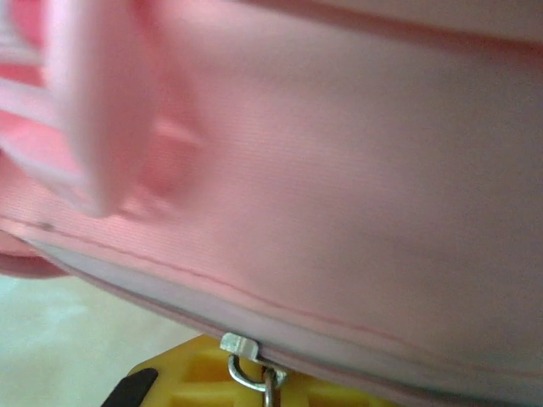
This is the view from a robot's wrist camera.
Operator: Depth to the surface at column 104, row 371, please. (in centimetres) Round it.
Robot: It's roughly 11 centimetres from the lens.
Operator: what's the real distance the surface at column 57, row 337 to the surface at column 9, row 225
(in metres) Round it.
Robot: About 0.06 metres, straight-line.
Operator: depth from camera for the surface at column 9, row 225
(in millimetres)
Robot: 76 millimetres or so.
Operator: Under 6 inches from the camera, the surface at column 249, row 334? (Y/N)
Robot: Y
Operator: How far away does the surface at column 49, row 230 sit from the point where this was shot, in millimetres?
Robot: Somewhere near 75 millimetres.
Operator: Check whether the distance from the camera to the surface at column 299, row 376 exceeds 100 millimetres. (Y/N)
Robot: N
